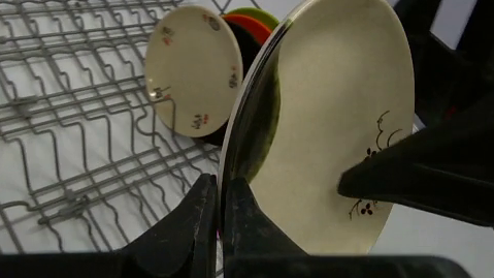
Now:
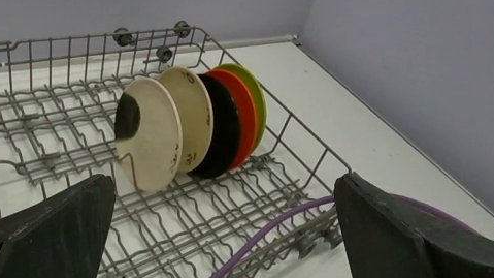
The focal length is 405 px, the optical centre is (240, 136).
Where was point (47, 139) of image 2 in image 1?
[18, 74]
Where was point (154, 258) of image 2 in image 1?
hidden
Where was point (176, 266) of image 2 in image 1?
hidden
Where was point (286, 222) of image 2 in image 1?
hidden
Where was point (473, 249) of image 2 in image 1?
on the gripper
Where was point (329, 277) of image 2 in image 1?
hidden
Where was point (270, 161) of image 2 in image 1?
hidden
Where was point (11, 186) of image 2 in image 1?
out of view
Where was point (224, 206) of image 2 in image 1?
hidden
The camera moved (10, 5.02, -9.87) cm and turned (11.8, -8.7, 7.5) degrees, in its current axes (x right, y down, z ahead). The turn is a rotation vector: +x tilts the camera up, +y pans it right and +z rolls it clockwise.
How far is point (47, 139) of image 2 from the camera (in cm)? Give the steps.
Same point in image 1: (18, 74)
Lens distortion: small
Corrected for the turn = (18, 74) rotated by (-11.8, 8.7, -7.5) degrees = (93, 183)
Disparity in x = 93 - 47 = 46 px
Pixels from centre = 93 - 240 = -147 px
Depth = (focal length * move right - pixels from centre * move ahead) / disparity = (405 * 10 - (-147) * (-9.87)) / 46 = (4050 - 1450.89) / 46 = 2599.11 / 46 = 56.5 cm
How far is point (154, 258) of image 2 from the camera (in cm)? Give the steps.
Same point in image 1: hidden, so can't triangulate
Estimated depth: about 47.8 cm
